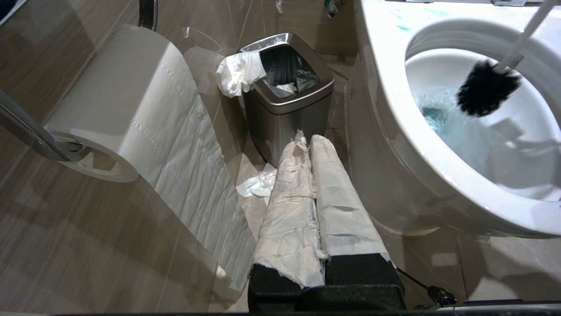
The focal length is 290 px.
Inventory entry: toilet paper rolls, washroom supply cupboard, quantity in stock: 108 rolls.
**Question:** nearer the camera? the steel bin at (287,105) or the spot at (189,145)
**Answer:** the spot at (189,145)

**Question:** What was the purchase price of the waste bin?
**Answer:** The purchase price of the waste bin cannot be determined from the photo.

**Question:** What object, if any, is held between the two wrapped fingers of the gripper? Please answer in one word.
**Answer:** Nothing

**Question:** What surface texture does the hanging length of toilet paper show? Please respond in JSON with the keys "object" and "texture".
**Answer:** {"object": "toilet paper", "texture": "quilted or embossed"}

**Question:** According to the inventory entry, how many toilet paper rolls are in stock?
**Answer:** The inventory entry lists 108 rolls in stock.

